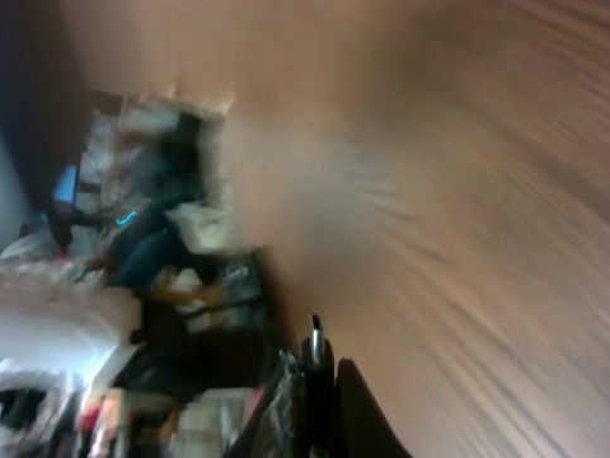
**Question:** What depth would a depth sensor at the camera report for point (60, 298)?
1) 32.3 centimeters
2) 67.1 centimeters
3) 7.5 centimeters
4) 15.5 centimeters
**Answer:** 1

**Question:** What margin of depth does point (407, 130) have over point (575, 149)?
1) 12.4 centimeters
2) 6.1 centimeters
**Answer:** 1

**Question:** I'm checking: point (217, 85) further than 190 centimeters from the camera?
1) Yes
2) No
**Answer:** 2

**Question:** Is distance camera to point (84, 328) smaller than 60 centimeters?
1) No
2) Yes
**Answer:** 2

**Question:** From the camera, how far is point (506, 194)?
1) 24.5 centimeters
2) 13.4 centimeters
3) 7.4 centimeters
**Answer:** 1

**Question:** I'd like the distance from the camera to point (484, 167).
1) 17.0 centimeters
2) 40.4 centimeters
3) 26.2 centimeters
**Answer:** 3

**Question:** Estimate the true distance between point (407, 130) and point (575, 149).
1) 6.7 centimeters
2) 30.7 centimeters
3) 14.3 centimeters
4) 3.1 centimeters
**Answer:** 3

